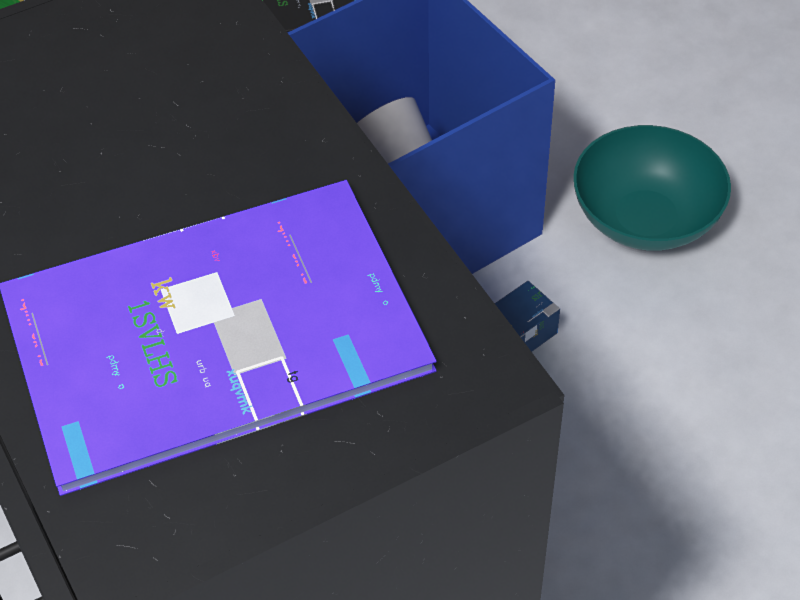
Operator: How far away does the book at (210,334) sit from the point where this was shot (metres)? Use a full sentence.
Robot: The book at (210,334) lies at roughly 0.83 m from the camera.
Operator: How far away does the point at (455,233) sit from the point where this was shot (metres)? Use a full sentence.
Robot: The point at (455,233) lies at roughly 1.46 m from the camera.
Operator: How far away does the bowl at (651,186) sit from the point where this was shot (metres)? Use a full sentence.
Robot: The bowl at (651,186) lies at roughly 1.59 m from the camera.
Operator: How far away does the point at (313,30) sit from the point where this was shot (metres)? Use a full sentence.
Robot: The point at (313,30) lies at roughly 1.44 m from the camera.
